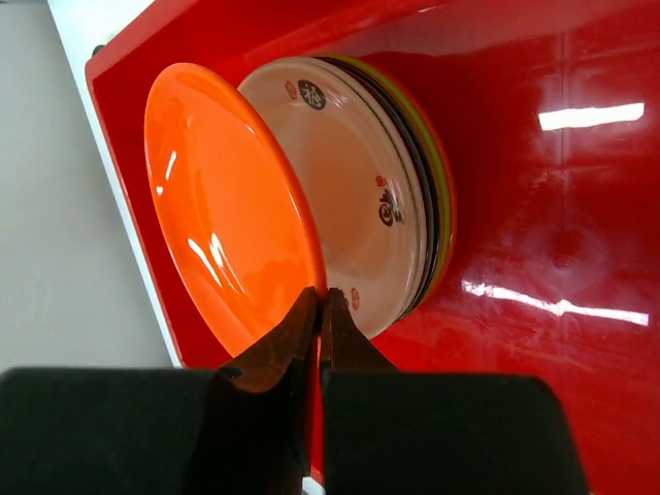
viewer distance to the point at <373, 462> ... 0.029 m
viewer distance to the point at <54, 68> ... 0.645 m
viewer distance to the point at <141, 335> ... 0.787 m
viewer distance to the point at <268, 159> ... 0.135 m
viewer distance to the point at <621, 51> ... 0.135 m
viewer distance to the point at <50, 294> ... 0.680 m
